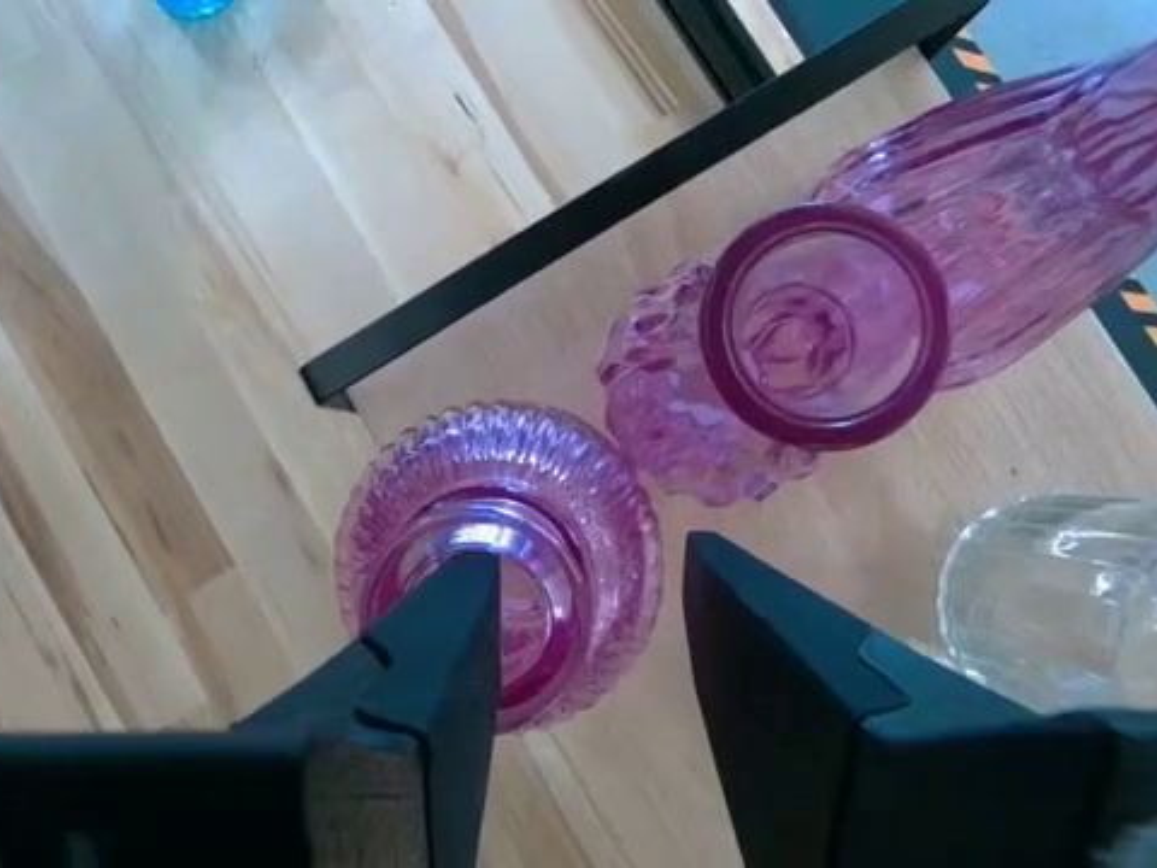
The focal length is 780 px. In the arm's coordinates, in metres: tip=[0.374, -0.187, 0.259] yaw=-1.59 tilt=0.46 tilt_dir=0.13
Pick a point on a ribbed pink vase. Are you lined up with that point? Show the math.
Ribbed pink vase: pixel (1047, 177)
Going straight down, the gripper lands at: (595, 567)
Offset right in the image ≈ 0.081 m
Offset up in the image ≈ 0.067 m
Image right, in the arm's axes = (cos(yaw), sin(yaw)) = (cos(-1.59), sin(-1.59)) = (-0.019, -1.000)
Image up, in the arm's axes = (-sin(yaw), cos(yaw)) = (1.000, -0.019)
Move = offset right × image right + offset up × image up = 0.081 × (-0.019, -1.000) + 0.067 × (1.000, -0.019) = (0.065, -0.082) m
Target = tip + move = (0.374, -0.187) + (0.065, -0.082) = (0.439, -0.269) m
Distance to move = √(0.065² + (-0.082)²) = 0.105 m
Lined up (within 0.02 m)? 0.105 ≥ 0.02, so no
